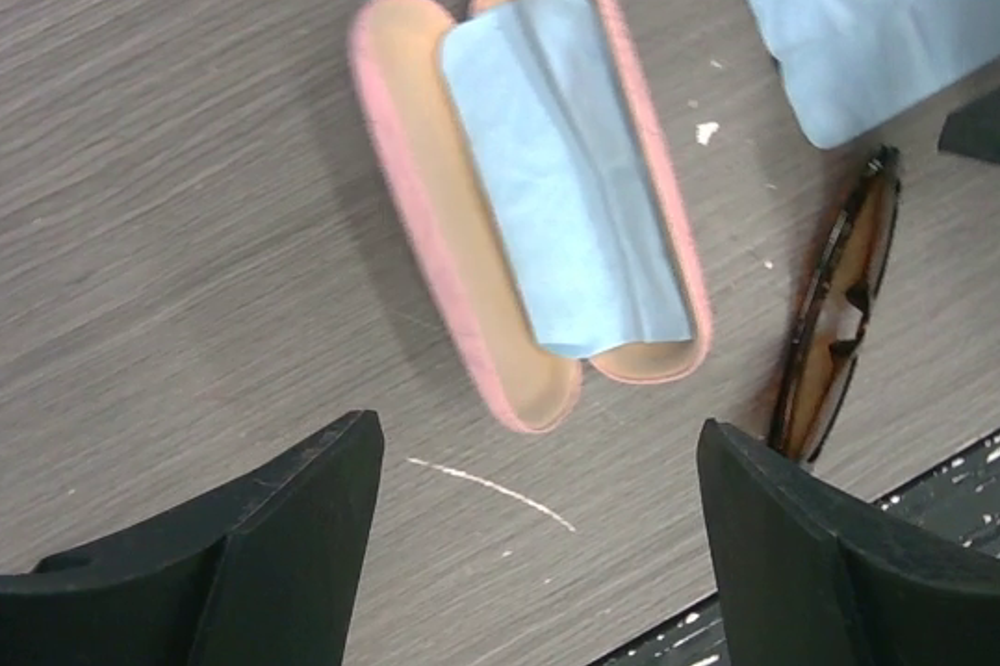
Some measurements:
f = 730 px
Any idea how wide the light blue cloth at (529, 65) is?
6.1 centimetres
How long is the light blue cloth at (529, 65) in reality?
13.4 centimetres
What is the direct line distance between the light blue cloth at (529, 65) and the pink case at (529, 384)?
11.9 centimetres
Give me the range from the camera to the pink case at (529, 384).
27.4 centimetres
